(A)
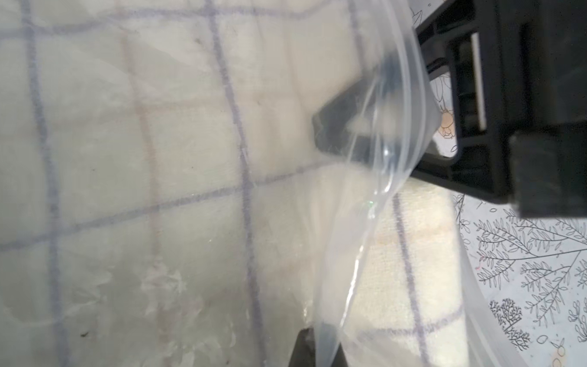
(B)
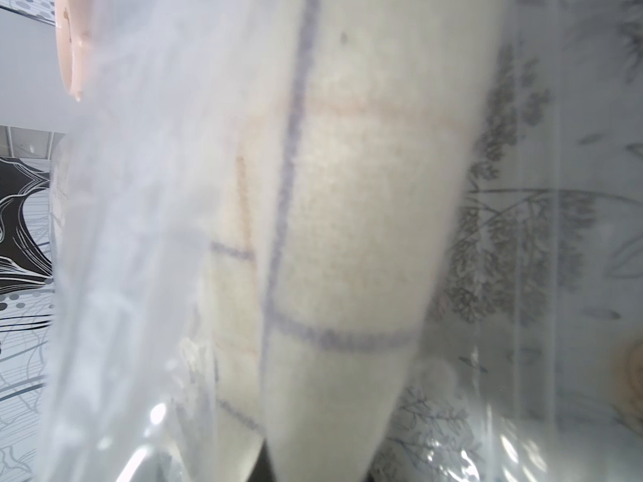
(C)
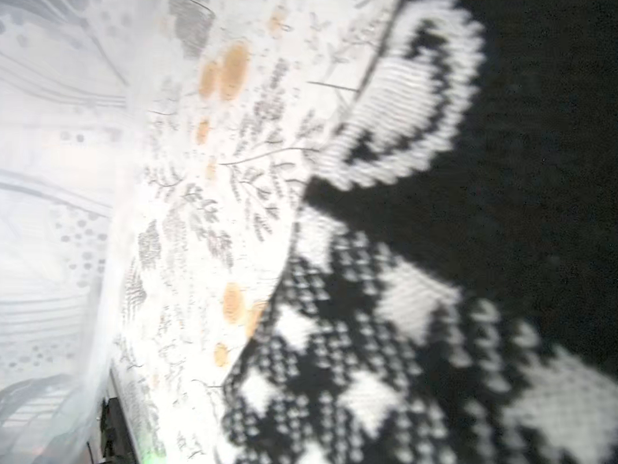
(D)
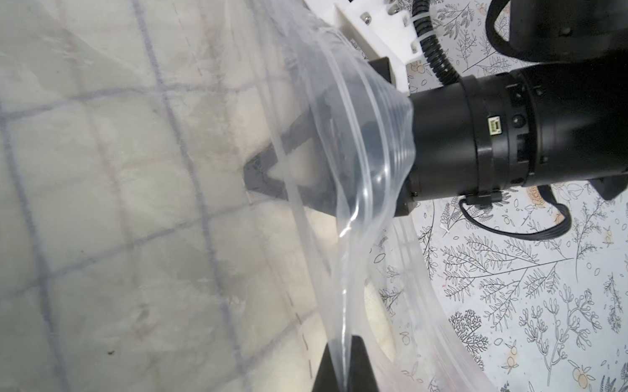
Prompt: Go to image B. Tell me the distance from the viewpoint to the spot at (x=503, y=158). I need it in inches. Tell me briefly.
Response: Estimated at 3.3 in.

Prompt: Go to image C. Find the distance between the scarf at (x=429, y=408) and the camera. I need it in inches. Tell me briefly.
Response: The depth is 4.3 in.

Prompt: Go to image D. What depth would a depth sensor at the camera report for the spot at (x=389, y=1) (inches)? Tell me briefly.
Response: That's 6.3 in.

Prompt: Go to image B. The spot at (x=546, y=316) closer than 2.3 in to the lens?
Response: Nope.

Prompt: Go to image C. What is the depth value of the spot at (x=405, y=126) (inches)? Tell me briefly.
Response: Close to 5.0 in.

